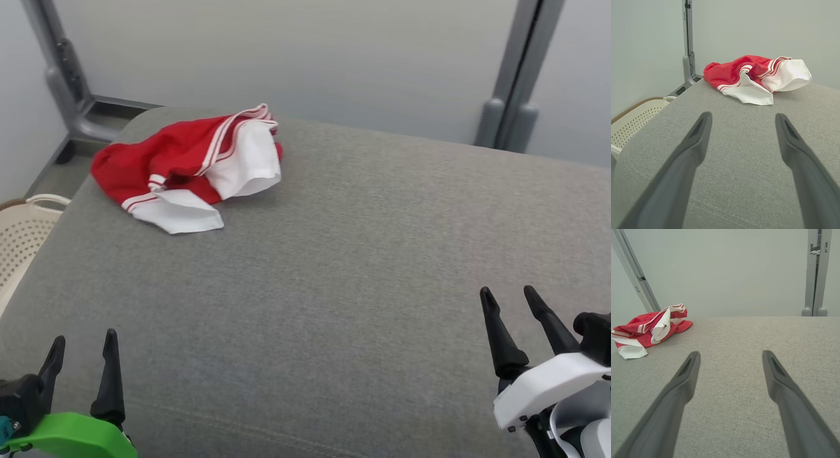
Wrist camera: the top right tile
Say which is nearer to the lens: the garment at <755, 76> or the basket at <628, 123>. It's the garment.
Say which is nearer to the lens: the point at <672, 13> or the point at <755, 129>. It's the point at <755, 129>.
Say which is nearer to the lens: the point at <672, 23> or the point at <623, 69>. It's the point at <623, 69>.
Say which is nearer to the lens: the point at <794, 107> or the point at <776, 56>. It's the point at <794, 107>.
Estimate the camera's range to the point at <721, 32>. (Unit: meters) Depth: 0.886m.
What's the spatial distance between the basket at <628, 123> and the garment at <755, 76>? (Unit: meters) About 0.536m.
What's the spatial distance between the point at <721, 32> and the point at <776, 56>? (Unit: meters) ~0.339m
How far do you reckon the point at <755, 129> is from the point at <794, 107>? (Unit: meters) 0.134m or so.
